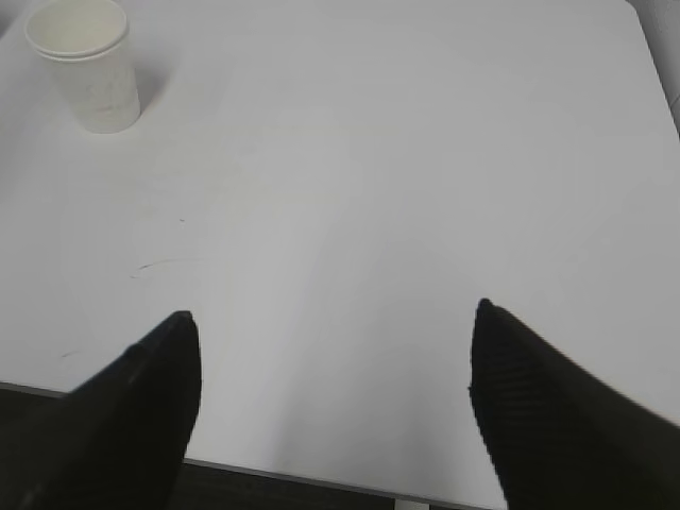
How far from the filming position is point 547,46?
0.599m

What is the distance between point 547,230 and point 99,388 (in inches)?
16.24

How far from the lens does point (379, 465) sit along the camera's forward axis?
0.319m

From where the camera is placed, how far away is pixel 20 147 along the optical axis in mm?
449

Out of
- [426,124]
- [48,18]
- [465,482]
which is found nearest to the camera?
[465,482]

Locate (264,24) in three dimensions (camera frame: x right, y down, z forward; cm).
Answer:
(-8.7, -23.5, 58.4)

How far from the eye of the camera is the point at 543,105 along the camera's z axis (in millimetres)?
535

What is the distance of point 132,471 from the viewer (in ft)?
0.275

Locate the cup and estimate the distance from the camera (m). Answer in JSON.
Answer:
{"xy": [88, 66], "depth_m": 0.384}

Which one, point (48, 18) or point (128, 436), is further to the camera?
point (48, 18)

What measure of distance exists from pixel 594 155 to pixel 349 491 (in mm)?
374

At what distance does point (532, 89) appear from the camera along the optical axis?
0.549m

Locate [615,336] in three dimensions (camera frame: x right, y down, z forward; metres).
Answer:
(0.200, 0.074, 0.384)

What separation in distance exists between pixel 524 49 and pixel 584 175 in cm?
19.2

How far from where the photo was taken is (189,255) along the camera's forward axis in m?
0.398

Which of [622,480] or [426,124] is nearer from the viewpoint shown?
[622,480]

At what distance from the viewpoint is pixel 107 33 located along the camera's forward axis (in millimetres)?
418

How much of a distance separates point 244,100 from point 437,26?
0.254 meters
